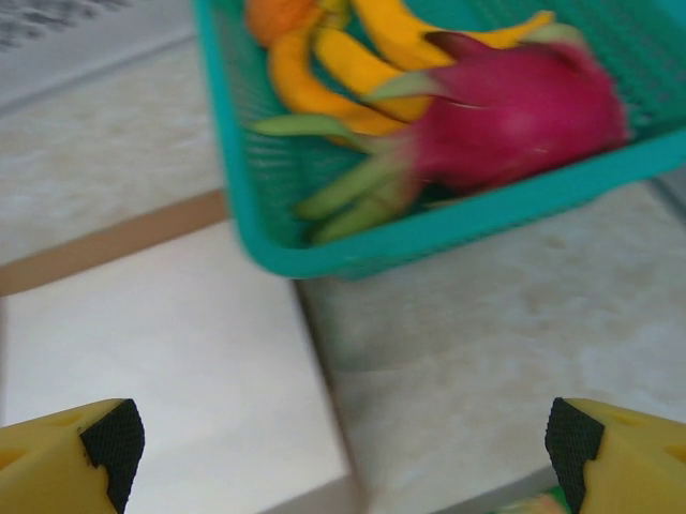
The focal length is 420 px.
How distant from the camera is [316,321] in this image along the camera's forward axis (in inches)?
11.17

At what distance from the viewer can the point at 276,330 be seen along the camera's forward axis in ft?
0.934

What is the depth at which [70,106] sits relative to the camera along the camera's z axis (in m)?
0.421

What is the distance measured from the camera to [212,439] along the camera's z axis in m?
0.259

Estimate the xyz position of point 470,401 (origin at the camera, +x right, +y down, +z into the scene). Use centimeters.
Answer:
(7.5, 8.2, 24.8)

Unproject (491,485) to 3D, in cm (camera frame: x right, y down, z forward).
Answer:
(8.1, 12.2, 22.8)

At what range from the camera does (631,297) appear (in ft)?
0.858

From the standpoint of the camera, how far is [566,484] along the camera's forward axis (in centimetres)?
8.7

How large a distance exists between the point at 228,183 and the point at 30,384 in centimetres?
22.0

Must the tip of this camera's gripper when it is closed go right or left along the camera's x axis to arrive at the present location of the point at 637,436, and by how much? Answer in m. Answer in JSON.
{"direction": "right", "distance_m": 0.050}

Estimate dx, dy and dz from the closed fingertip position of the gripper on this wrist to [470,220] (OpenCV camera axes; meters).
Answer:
(0.055, -0.053, 0.091)

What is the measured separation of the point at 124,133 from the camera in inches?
15.45

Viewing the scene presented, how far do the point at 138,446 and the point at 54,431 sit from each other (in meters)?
0.022

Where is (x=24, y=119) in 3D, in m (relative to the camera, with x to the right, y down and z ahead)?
(-0.323, -0.144, 0.422)

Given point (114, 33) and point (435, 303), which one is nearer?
point (435, 303)

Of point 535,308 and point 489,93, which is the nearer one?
point 489,93

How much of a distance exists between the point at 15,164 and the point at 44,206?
7.1 centimetres

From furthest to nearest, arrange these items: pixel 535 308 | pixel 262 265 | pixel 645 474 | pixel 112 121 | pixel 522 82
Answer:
pixel 112 121 > pixel 535 308 > pixel 522 82 > pixel 262 265 > pixel 645 474

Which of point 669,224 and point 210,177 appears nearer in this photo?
point 669,224

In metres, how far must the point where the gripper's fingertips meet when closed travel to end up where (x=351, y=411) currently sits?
0.171

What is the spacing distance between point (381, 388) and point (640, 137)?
0.212 metres

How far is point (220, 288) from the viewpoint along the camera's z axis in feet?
1.001

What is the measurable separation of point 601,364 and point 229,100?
0.267 metres

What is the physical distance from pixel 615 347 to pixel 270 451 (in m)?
0.216

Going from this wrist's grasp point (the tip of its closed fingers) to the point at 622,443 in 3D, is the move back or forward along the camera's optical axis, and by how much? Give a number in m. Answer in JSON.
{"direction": "back", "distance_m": 0.023}

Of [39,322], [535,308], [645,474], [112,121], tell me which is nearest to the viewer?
[645,474]

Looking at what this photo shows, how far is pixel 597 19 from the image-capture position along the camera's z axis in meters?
0.263
